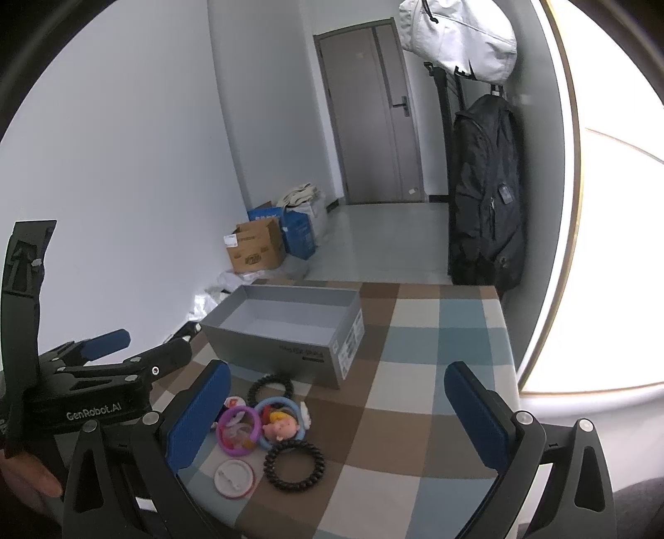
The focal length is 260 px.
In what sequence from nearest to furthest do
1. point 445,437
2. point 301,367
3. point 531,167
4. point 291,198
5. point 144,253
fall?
point 445,437 → point 301,367 → point 531,167 → point 144,253 → point 291,198

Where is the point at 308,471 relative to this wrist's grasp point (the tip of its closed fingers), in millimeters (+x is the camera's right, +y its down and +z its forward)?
(-27, 116, 44)

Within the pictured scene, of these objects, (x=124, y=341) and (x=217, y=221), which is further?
(x=217, y=221)

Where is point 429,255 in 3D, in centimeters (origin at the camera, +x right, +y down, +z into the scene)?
(51.6, -19.1, 139.1)

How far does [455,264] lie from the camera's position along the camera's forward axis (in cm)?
54.9

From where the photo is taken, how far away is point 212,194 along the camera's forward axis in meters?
1.150

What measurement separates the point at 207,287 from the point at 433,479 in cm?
127.5

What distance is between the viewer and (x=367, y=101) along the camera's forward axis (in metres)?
1.971

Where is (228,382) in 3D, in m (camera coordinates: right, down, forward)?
(-0.046, 0.039, 0.094)

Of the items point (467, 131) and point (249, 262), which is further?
point (249, 262)

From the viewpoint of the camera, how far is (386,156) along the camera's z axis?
2.234 m

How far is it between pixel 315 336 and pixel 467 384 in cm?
25.5

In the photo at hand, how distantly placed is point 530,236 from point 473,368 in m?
0.329

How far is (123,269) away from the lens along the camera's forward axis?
75.8cm

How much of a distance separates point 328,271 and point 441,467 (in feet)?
4.207

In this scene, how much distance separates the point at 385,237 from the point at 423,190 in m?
0.980

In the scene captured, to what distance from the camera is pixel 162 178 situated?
2.832 ft

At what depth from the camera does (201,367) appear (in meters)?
0.300

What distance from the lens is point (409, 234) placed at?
66.60 inches

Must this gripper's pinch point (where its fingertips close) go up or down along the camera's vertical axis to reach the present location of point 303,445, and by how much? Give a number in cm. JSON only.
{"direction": "down", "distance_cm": 9.7}

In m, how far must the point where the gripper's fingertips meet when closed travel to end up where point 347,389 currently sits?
0.136

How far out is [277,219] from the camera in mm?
1305

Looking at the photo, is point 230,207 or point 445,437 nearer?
point 445,437

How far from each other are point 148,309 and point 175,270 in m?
0.223

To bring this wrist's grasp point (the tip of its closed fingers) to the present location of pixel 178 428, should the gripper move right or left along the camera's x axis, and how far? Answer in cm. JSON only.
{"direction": "left", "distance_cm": 5.0}

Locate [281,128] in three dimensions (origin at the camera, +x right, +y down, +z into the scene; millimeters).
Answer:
(-436, -1210, 1629)

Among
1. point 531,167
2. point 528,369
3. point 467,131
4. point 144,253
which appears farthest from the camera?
point 144,253
